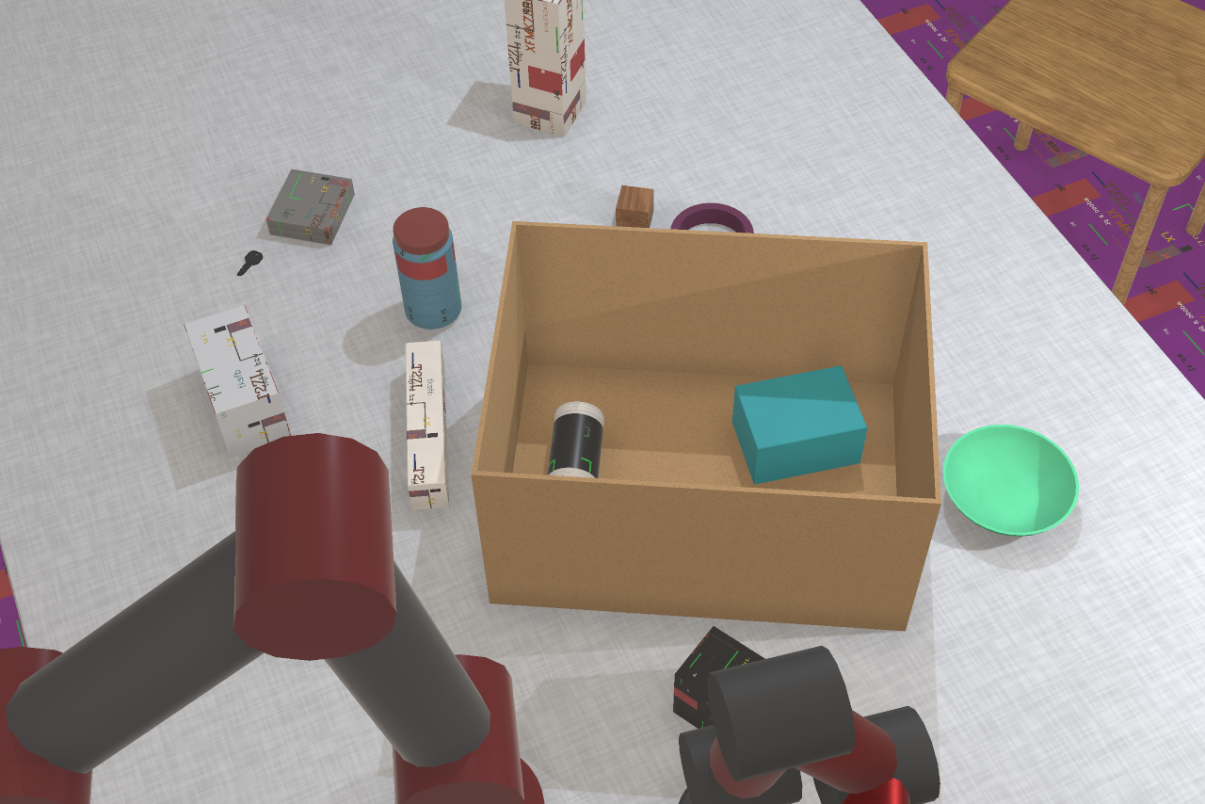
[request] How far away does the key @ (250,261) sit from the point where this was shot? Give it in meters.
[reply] 1.81 m
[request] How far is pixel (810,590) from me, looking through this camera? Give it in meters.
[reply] 1.47 m
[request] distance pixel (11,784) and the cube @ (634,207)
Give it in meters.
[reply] 1.00 m
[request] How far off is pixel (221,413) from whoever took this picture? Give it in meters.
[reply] 1.59 m
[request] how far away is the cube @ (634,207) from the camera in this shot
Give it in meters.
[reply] 1.80 m
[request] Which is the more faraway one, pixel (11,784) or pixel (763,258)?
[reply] Pixel (763,258)
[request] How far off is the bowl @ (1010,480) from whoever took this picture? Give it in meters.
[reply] 1.61 m
